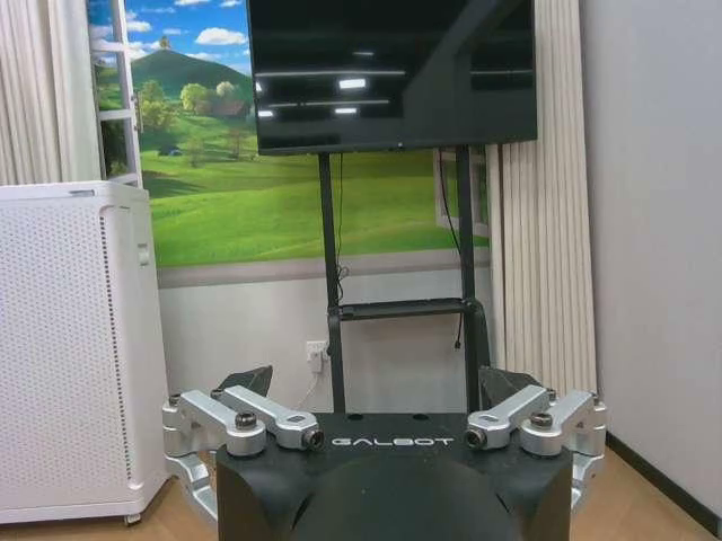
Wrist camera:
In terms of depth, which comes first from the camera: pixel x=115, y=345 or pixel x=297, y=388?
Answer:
pixel x=115, y=345
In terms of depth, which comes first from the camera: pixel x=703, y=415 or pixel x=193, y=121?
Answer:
pixel x=703, y=415
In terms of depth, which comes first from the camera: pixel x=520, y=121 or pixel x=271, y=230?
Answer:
pixel x=520, y=121
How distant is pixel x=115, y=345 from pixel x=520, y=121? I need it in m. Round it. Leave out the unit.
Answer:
1.5
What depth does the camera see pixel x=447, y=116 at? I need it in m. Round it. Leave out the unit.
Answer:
1.5
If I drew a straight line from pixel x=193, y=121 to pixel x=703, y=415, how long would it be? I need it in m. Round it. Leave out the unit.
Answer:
2.0
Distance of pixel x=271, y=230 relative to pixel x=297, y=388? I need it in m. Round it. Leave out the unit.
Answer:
0.7
